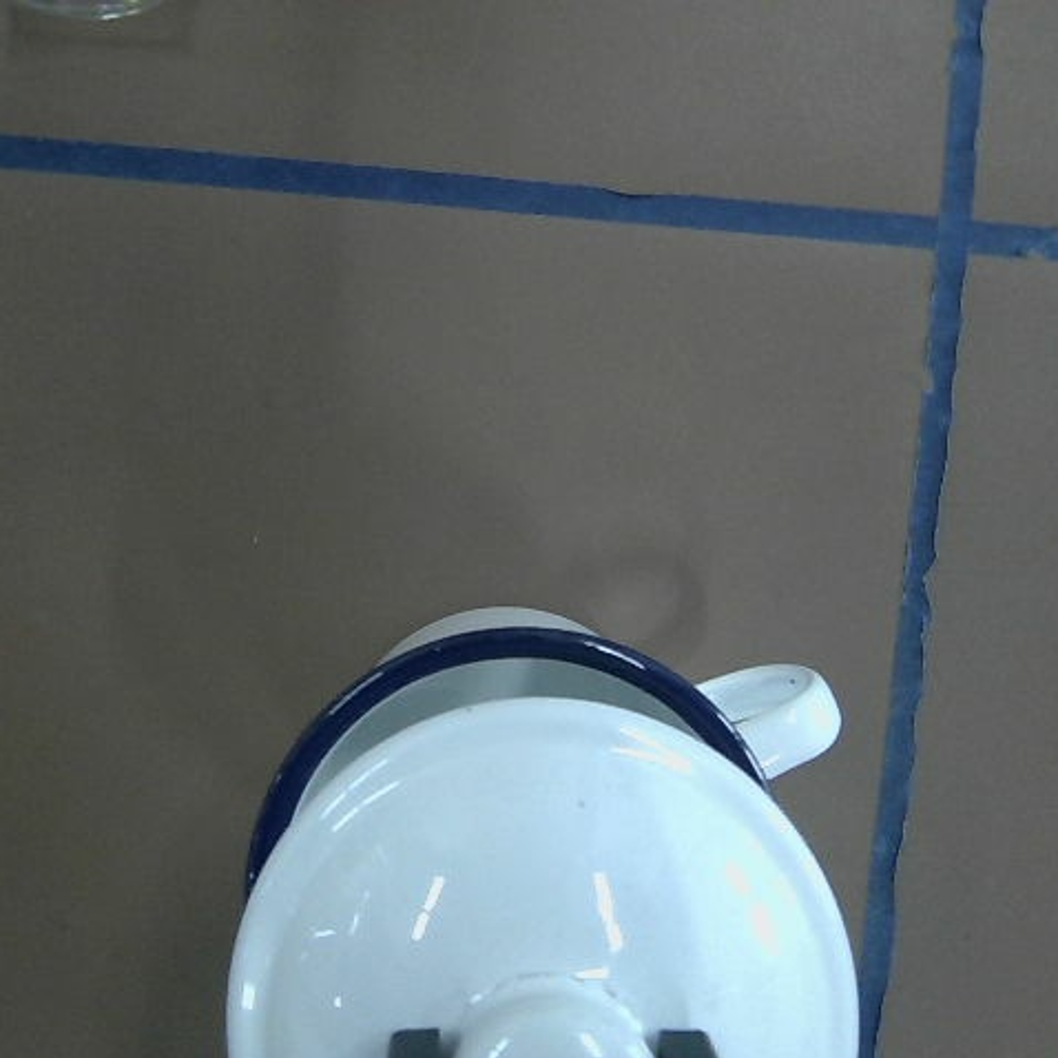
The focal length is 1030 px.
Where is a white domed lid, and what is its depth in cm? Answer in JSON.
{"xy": [545, 839], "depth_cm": 14.9}
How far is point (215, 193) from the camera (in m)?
0.30
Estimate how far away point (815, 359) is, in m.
0.31
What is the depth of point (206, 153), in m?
0.30
